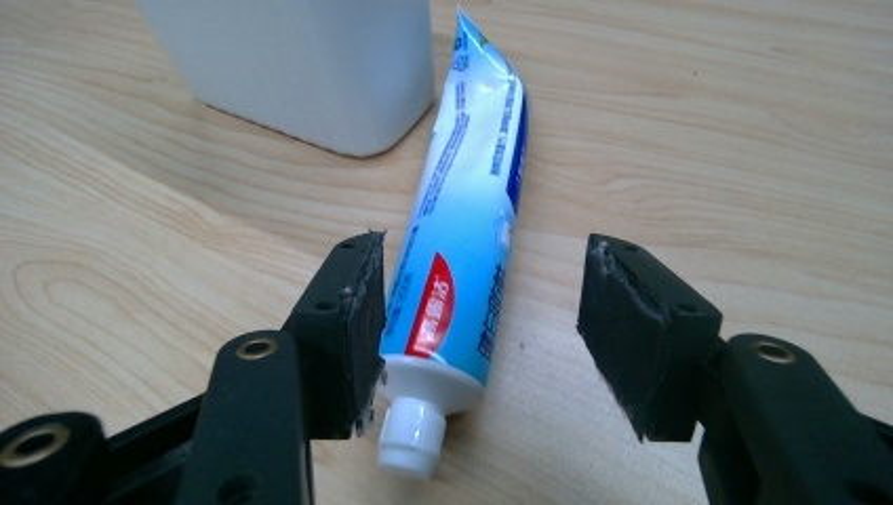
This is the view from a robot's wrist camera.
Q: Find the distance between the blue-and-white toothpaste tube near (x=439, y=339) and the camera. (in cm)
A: 12.9
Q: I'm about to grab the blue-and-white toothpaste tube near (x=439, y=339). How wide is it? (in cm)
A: 3.6
